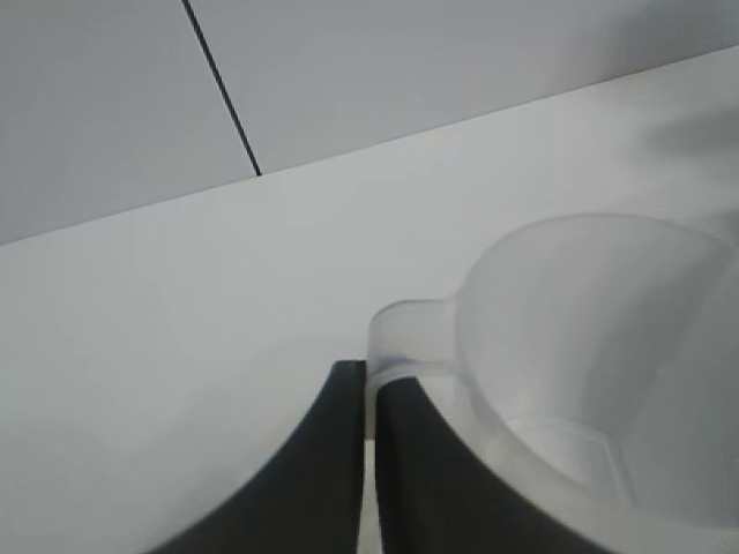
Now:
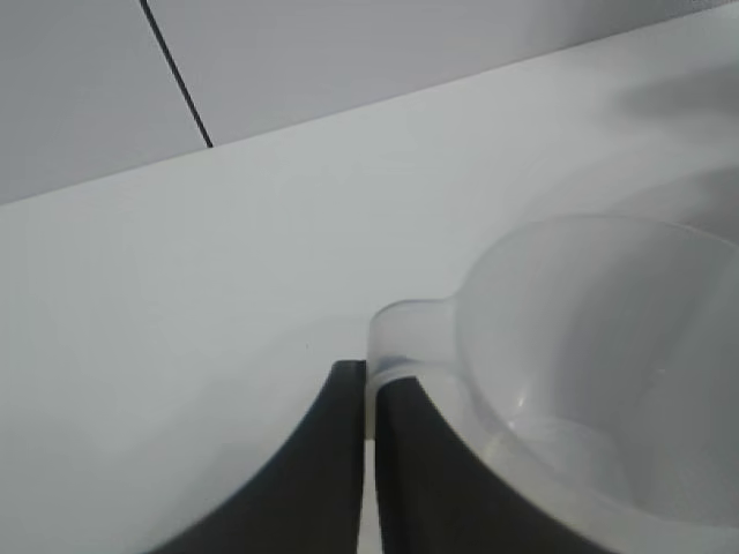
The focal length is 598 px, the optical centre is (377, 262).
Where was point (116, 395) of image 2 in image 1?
[175, 403]
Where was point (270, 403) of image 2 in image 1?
hidden
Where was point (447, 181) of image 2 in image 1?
[479, 212]
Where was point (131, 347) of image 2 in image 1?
[188, 361]
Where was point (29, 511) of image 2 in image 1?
[101, 505]
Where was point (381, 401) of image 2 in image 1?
on the gripper
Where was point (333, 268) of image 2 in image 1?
[371, 292]
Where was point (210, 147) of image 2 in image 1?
[259, 175]
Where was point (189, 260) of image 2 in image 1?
[240, 281]
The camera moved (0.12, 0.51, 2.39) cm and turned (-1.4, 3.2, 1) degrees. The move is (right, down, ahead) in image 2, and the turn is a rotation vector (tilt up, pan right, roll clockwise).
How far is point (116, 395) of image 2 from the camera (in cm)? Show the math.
In image 1: (175, 403)
Lens distortion: small
With the camera's turn undone = (175, 403) rotated by (1.4, -3.2, -1) degrees = (141, 394)
Shift in x = 141 − 116 = 25 px
Pixels from centre = 141 − 377 = -236 px
Depth = (focal length × move right − pixels from centre × move ahead) ÷ shift = (598 × 0.12 − (-236) × 2.39) ÷ 25 = (71.76 − (-564.04)) ÷ 25 = 635.8 ÷ 25 = 25.4 cm
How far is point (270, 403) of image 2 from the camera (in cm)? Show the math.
In image 1: hidden, so can't triangulate
Depth ≈ 23.8 cm
